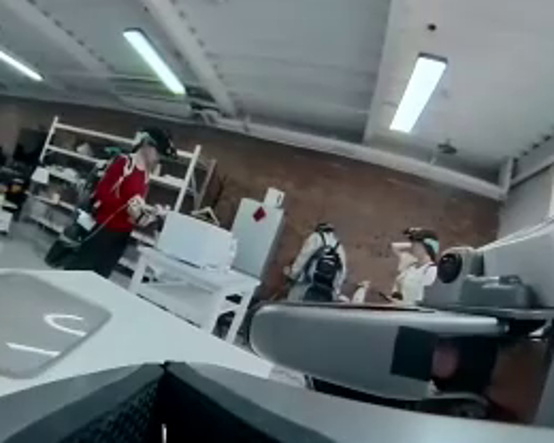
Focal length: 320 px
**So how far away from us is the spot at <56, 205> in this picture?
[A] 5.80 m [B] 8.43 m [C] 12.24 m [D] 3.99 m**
[D] 3.99 m

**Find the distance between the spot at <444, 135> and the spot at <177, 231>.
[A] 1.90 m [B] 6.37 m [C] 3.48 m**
[C] 3.48 m

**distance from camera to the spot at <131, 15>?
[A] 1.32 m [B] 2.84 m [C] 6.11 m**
[B] 2.84 m

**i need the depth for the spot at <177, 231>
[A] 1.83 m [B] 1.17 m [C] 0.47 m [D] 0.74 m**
[A] 1.83 m

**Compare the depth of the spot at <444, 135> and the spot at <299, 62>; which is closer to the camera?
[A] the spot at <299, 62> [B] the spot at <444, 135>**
[A] the spot at <299, 62>

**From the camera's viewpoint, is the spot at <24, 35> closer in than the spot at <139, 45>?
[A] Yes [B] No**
[B] No

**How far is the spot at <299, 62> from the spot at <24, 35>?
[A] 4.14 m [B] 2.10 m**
[A] 4.14 m

